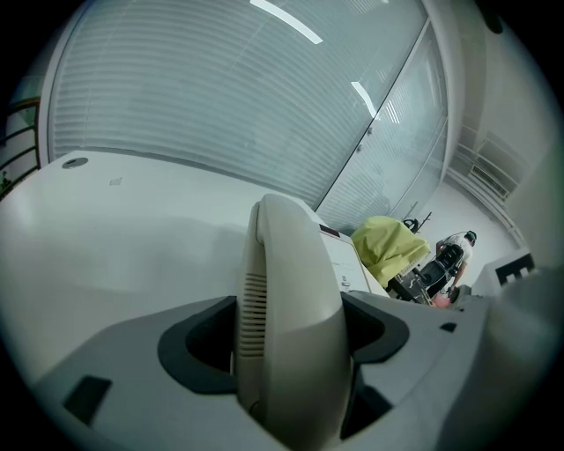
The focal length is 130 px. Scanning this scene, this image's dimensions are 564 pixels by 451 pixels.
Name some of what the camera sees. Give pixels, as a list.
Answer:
- handset (295, 299)

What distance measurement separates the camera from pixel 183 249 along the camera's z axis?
13.5 centimetres

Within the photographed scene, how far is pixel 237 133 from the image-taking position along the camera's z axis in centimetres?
31.4

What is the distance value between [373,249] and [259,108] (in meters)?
0.719

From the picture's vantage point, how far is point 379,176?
2.306 feet

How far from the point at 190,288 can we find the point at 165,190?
0.191m

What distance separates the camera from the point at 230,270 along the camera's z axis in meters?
0.148

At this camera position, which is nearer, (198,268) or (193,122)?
(198,268)

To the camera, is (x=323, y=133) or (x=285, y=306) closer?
(x=285, y=306)

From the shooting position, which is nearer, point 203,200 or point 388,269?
point 203,200

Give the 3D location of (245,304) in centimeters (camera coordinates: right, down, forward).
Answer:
(-2.5, 5.1, 7.8)

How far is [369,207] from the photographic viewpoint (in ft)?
2.948

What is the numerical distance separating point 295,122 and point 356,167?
1.284 feet

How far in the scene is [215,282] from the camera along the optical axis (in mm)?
126

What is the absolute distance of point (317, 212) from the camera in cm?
66.4

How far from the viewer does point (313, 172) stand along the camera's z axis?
0.506 m

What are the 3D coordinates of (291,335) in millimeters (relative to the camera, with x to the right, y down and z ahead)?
(4, 57, 58)

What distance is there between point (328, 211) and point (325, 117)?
465 mm
